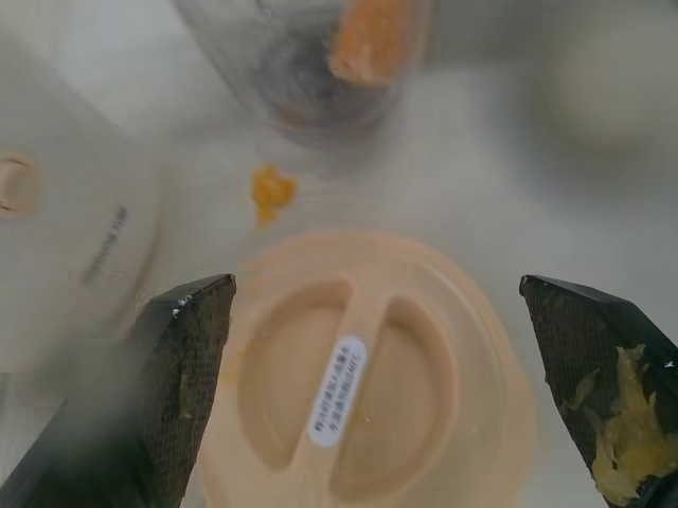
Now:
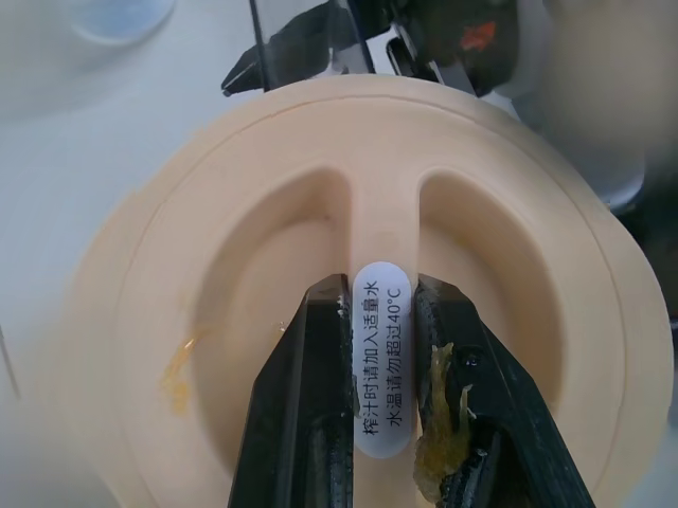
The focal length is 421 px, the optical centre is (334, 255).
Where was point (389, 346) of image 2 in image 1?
moved
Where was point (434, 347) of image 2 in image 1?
on the gripper
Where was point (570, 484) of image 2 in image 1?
on the gripper
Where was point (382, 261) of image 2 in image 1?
moved
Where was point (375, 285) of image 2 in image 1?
moved
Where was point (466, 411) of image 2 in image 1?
on the gripper
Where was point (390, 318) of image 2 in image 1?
moved
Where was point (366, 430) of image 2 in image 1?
moved
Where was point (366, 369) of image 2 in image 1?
moved
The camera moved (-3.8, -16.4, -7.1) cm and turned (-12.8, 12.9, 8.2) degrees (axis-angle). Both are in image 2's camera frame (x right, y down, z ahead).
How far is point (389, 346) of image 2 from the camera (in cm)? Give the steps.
Same point in image 1: it moved, so can't triangulate
Depth by eye ≈ 8.8 cm
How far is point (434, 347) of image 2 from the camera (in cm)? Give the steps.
Same point in image 1: it moves with the camera, so can't triangulate
Depth by eye ≈ 7.3 cm
